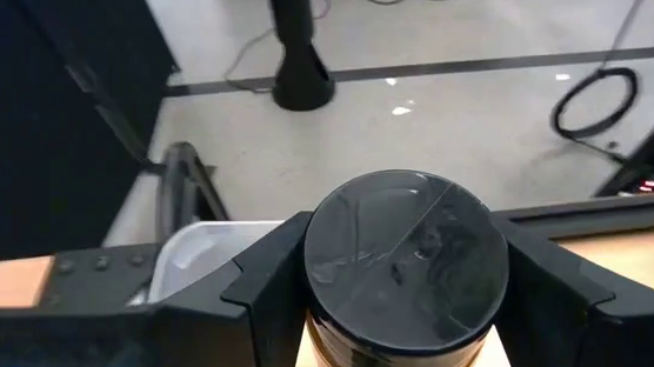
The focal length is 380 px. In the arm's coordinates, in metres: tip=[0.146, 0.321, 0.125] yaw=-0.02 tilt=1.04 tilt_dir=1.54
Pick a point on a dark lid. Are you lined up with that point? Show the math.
Dark lid: at (406, 246)
Spot straight below the gripper: (388, 233)
Gap right in the picture: about 0.000 m
Gap up in the picture: about -0.018 m
Picture right, in the arm's axes = (cos(yaw), sin(yaw)) = (cos(-0.02), sin(-0.02)) = (1.000, -0.020)
Picture up, in the arm's axes = (-sin(yaw), cos(yaw)) = (0.020, 1.000)
Move = gap right * picture right + gap up * picture up = 0.000 * (1.000, -0.020) + (-0.018) * (0.020, 1.000) = (0.000, -0.018) m
New position = tip + move = (0.146, 0.321) + (0.000, -0.018) = (0.146, 0.303) m
Length of the move = sqrt(0.000^2 + (-0.018)^2) = 0.018 m
Lined up (within 0.02 m)? 0.018 < 0.02, so yes
